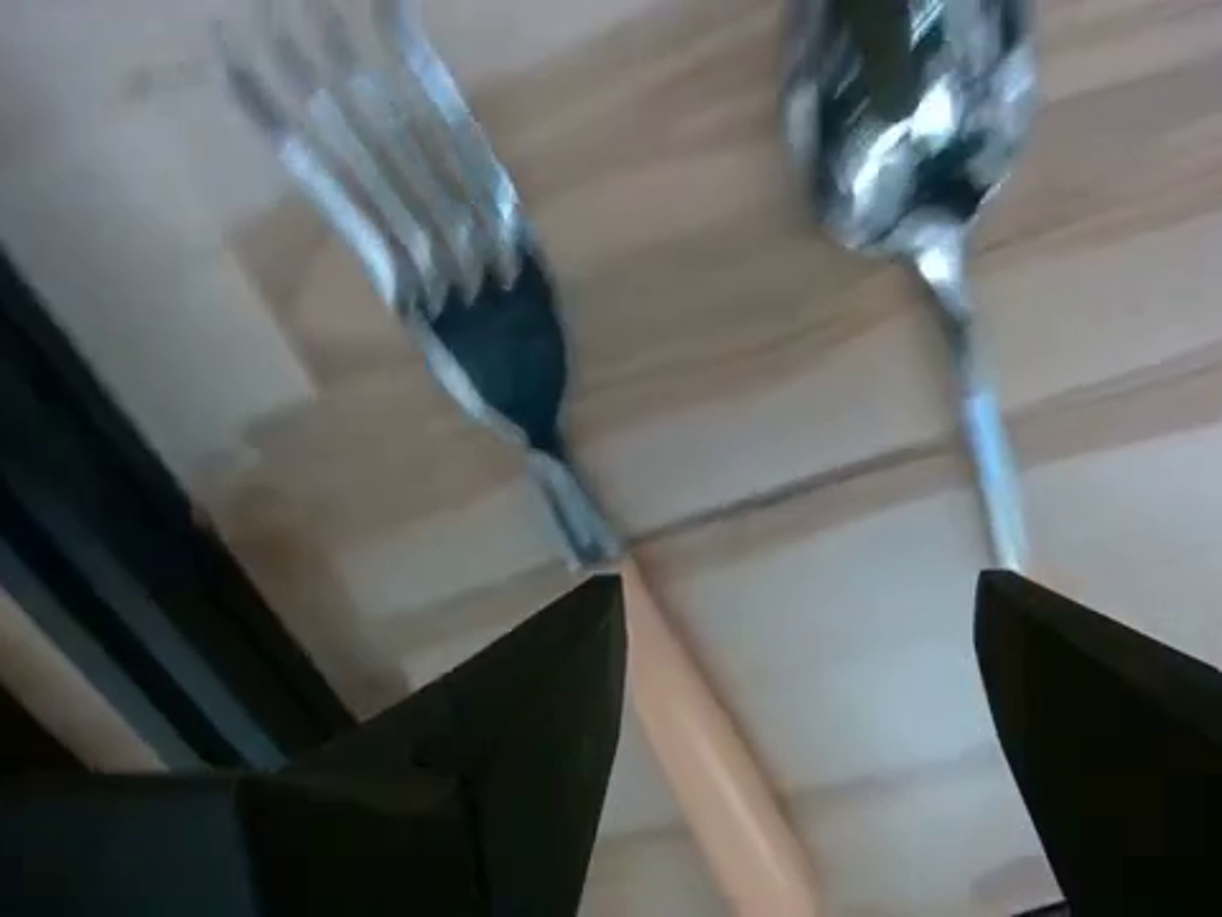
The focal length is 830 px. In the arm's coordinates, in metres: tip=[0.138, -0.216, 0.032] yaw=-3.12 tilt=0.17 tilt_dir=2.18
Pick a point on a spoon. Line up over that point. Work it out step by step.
Spoon: at (910, 72)
Where the gripper would land: (755, 453)
Offset right in the picture ≈ 0.019 m
Offset up in the picture ≈ 0.064 m
Picture right, in the arm's axes = (cos(yaw), sin(yaw)) = (cos(-3.12), sin(-3.12)) = (-1.000, -0.022)
Picture up, in the arm's axes = (-sin(yaw), cos(yaw)) = (0.022, -1.000)
Move = offset right × picture right + offset up × picture up = 0.019 × (-1.000, -0.022) + 0.064 × (0.022, -1.000) = (-0.018, -0.064) m
New position = tip + move = (0.138, -0.216) + (-0.018, -0.064) = (0.120, -0.280) m
Length of the move = √((-0.018)² + (-0.064)²) = 0.066 m
Lined up already (within 0.02 m)? 0.066 ≥ 0.02, so no
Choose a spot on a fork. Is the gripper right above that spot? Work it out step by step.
Fork: at (362, 115)
Where the gripper would land: (755, 453)
Offset right in the picture ≈ -0.059 m
Offset up in the picture ≈ 0.057 m
Picture right, in the arm's axes = (cos(yaw), sin(yaw)) = (cos(-3.12), sin(-3.12)) = (-1.000, -0.022)
Picture up, in the arm's axes = (-sin(yaw), cos(yaw)) = (0.022, -1.000)
Move = offset right × picture right + offset up × picture up = -0.059 × (-1.000, -0.022) + 0.057 × (0.022, -1.000) = (0.060, -0.056) m
New position = tip + move = (0.138, -0.216) + (0.060, -0.056) = (0.198, -0.272) m
Length of the move = √(0.060² + (-0.056)²) = 0.082 m
Lined up (within 0.02 m)? 0.082 ≥ 0.02, so no
